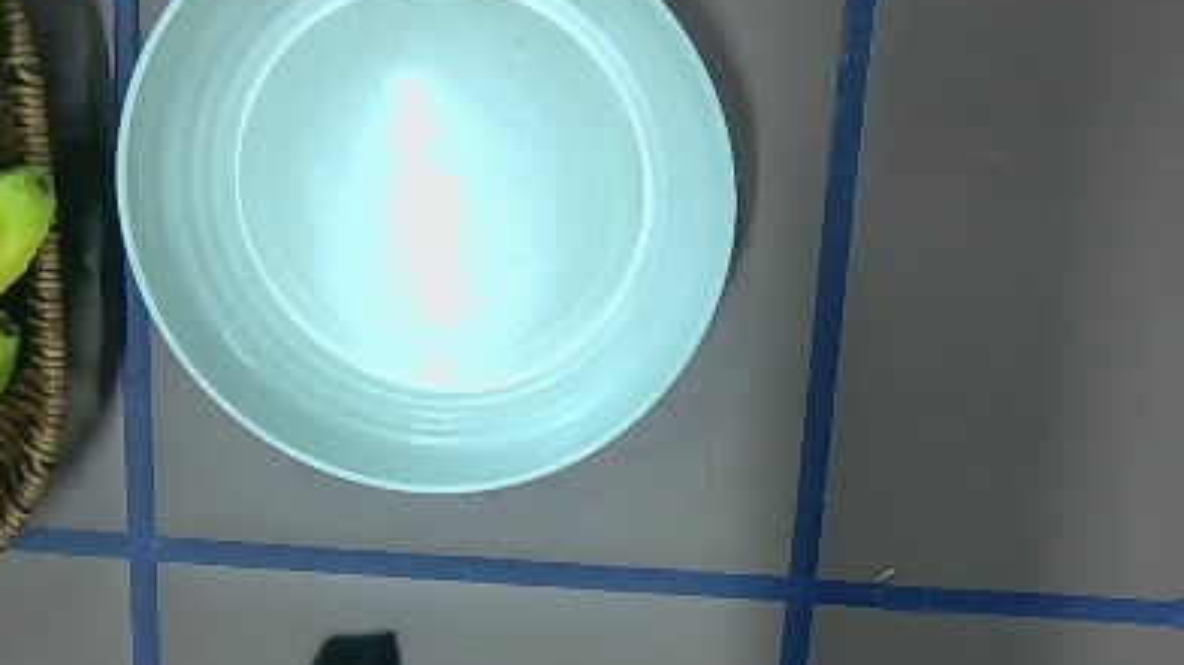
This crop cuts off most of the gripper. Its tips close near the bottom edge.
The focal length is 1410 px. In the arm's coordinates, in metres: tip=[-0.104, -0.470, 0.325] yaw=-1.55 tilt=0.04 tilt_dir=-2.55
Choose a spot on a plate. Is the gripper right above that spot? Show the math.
Plate: pixel (430, 161)
Spot straight below the gripper: (761, 202)
Error right in the picture ≈ -0.109 m
Error up in the picture ≈ 0.017 m
Picture right, in the arm's axes = (cos(yaw), sin(yaw)) = (cos(-1.55), sin(-1.55)) = (0.021, -1.000)
Picture up, in the arm's axes = (-sin(yaw), cos(yaw)) = (1.000, 0.021)
Move = error right × picture right + error up × picture up = -0.109 × (0.021, -1.000) + 0.017 × (1.000, 0.021) = (0.015, 0.109) m
New position = tip + move = (-0.104, -0.470) + (0.015, 0.109) = (-0.089, -0.361) m
Length of the move = √(0.015² + 0.109²) = 0.110 m
Lined up (within 0.02 m)? 0.110 ≥ 0.02, so no
